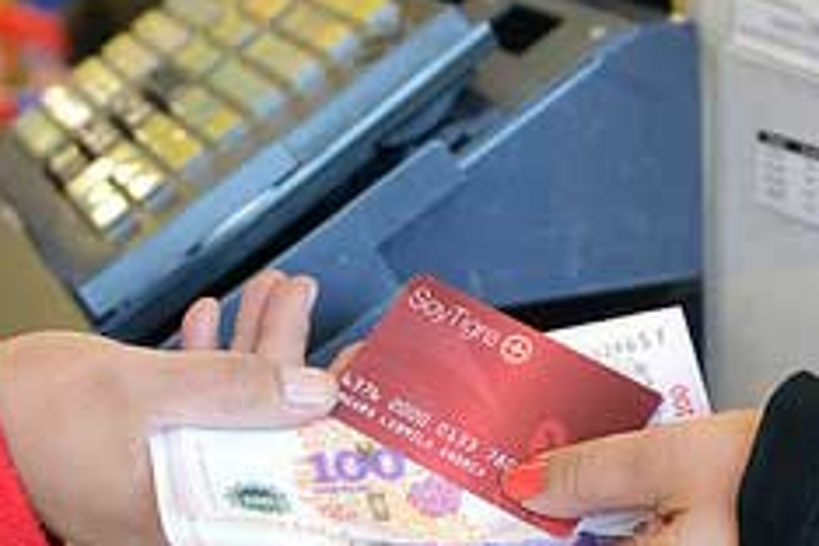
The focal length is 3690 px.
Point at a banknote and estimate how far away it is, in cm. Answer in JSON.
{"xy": [390, 491], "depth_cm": 95.8}
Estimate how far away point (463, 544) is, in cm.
95.9
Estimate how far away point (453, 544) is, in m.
0.96
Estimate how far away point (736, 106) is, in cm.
112.3
